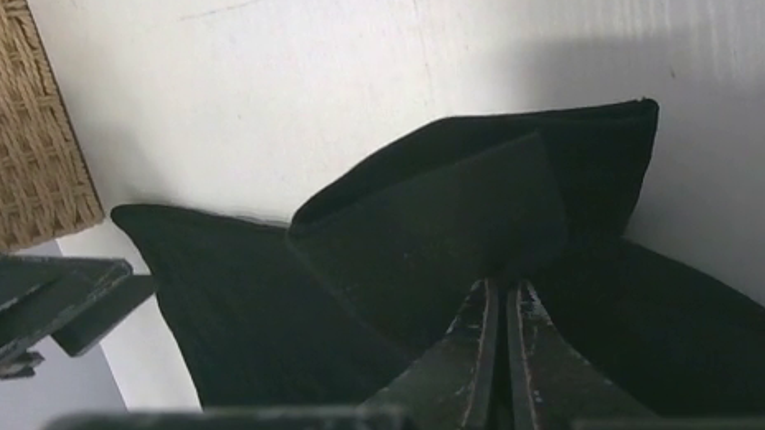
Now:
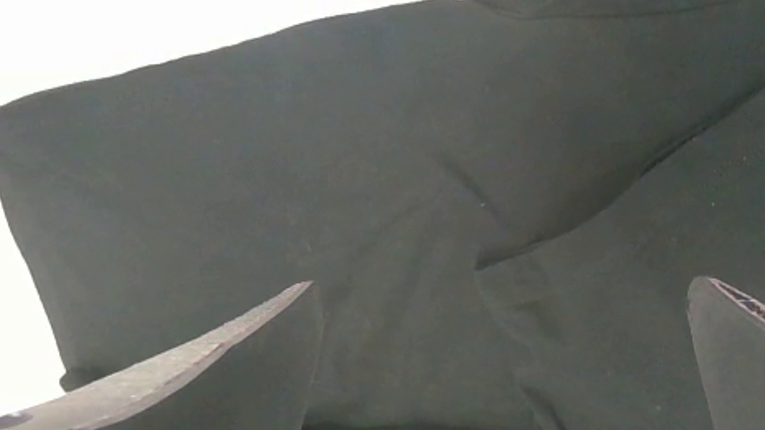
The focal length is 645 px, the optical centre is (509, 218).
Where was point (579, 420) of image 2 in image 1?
out of view
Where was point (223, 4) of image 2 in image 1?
hidden
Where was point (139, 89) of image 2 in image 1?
[280, 247]
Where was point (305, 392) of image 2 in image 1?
on the gripper
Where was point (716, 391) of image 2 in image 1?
on the gripper
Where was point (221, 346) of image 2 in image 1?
on the gripper
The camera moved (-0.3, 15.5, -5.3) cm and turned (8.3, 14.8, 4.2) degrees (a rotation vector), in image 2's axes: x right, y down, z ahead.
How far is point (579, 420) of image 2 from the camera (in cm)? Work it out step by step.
Same point in image 1: out of view, so can't triangulate
Estimated depth ≈ 31.9 cm
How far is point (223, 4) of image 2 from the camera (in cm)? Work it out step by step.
Same point in image 1: hidden, so can't triangulate
Estimated depth ≈ 33.7 cm
